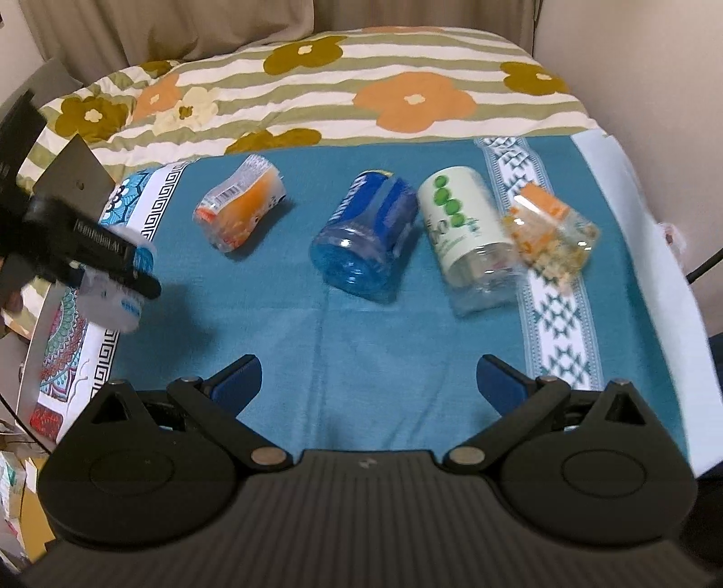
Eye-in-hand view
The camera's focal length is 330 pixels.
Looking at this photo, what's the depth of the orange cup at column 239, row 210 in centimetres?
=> 28.8
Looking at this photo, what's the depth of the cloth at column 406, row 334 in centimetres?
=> 26.6
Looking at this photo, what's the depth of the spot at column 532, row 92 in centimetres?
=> 71.8
